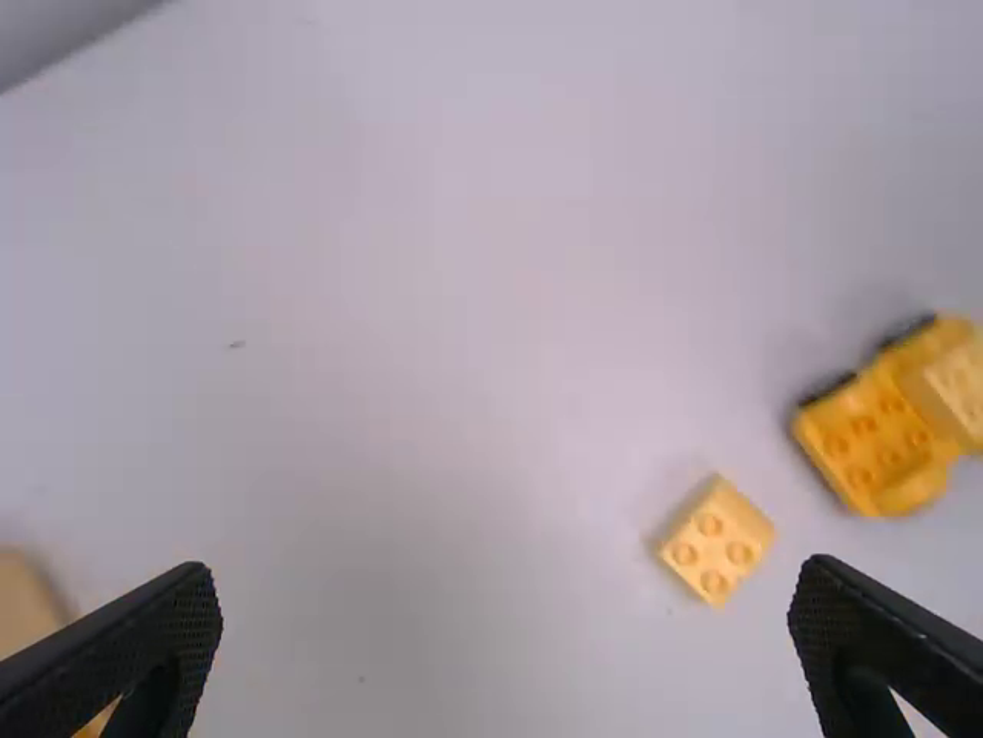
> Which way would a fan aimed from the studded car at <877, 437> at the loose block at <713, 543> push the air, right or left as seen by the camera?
Left.
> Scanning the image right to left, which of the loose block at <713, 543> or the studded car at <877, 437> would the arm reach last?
The loose block.
